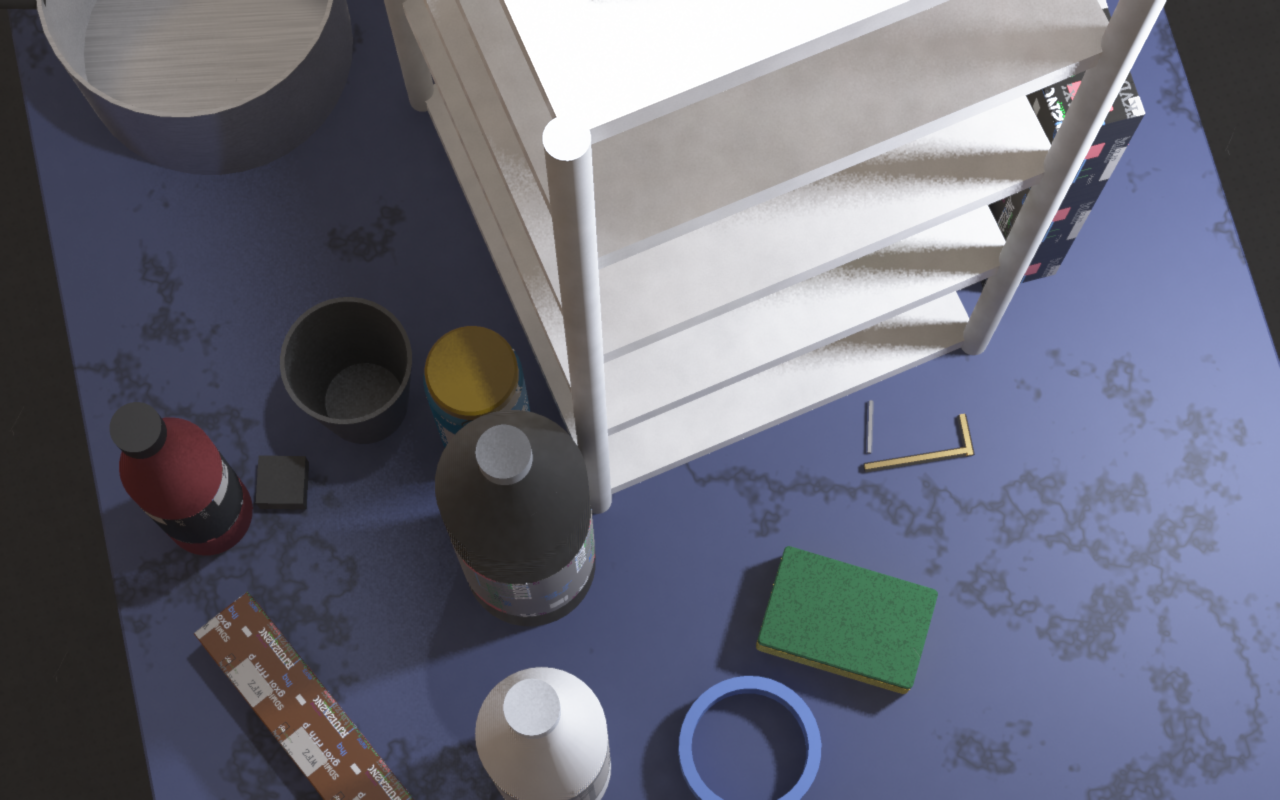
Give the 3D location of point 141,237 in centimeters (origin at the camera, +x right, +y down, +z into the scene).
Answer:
(-34.8, -11.3, 159.5)

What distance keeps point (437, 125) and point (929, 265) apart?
0.39 meters

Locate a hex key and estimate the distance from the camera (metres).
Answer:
(929, 456), 1.548 metres

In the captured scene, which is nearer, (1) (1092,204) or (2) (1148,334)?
(1) (1092,204)

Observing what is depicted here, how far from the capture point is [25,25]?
1.64 meters

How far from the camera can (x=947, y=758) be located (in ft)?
4.93

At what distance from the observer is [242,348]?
5.165 ft

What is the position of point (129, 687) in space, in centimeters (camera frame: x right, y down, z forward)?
(-53.5, 30.2, 240.0)

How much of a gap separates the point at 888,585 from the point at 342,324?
0.40 m

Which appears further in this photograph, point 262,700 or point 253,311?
point 253,311

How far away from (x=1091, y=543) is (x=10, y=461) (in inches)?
53.09

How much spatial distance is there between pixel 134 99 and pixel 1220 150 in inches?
54.18

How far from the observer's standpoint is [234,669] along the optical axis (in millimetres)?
1480

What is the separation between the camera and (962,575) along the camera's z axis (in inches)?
60.36

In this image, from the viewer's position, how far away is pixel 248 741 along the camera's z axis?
150.5 cm

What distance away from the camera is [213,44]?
162.9 centimetres

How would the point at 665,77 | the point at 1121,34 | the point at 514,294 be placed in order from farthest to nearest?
the point at 514,294 > the point at 1121,34 > the point at 665,77

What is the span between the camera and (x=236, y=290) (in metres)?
1.58
